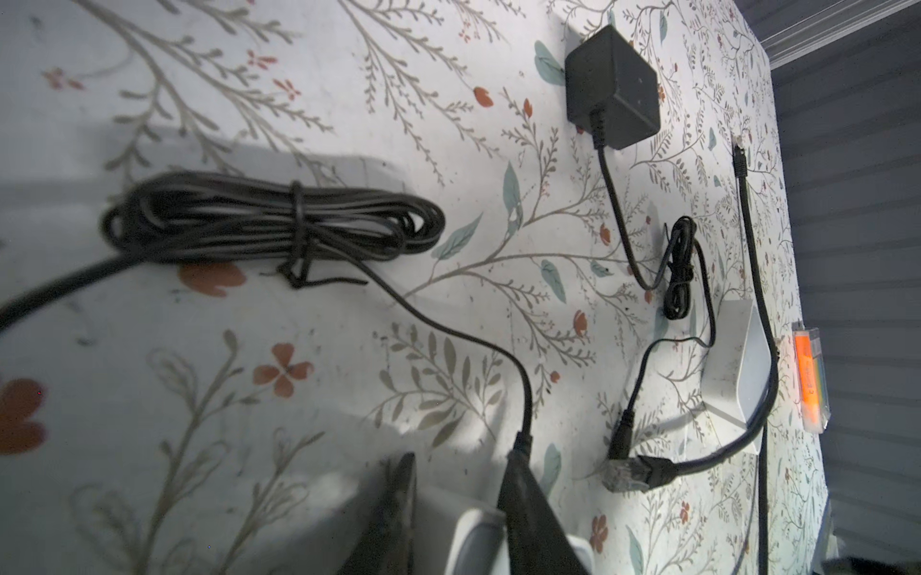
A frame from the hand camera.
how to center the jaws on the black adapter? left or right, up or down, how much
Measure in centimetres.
right by 7.2, then up by 10.0
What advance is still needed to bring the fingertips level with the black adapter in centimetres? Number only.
11.0
